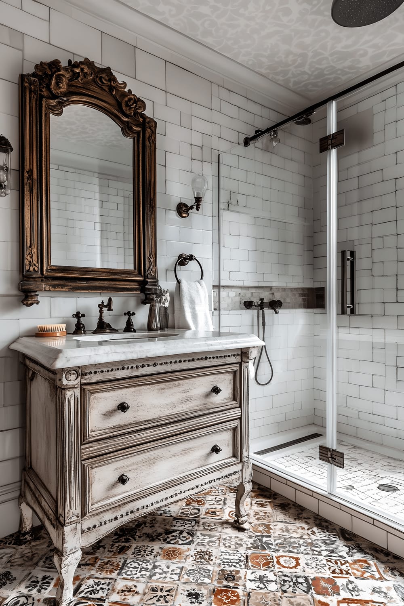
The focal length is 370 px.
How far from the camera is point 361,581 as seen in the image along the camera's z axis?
4.56ft

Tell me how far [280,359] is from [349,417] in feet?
1.69

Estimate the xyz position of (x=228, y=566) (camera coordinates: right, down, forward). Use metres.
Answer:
(0.11, 1.04, 1.46)

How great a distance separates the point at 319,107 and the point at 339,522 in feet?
6.84

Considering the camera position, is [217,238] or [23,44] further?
[217,238]

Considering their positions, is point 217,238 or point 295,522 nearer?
point 295,522

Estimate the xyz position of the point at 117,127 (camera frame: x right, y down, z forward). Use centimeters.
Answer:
(-46, -95, 201)

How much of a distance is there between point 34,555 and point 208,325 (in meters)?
1.34

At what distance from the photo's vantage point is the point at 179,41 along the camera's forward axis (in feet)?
7.30

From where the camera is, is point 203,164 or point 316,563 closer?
point 316,563

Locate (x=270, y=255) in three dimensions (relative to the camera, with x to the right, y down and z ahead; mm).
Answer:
(415, -289, 2264)

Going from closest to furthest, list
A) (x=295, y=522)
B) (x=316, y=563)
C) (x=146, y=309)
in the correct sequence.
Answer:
(x=316, y=563), (x=295, y=522), (x=146, y=309)

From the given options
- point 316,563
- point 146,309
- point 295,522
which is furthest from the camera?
point 146,309

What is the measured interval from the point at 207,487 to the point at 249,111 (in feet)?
8.14

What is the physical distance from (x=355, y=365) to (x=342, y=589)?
0.91 meters

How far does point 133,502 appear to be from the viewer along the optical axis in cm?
140

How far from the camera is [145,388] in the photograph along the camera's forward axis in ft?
4.67

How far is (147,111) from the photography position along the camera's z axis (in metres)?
2.18

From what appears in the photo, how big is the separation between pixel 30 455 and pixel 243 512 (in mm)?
997

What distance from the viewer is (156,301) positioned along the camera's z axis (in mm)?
2086

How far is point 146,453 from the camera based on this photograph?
1.43 metres

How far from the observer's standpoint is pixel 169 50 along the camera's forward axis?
2264 millimetres

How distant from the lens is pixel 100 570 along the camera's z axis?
1.44m
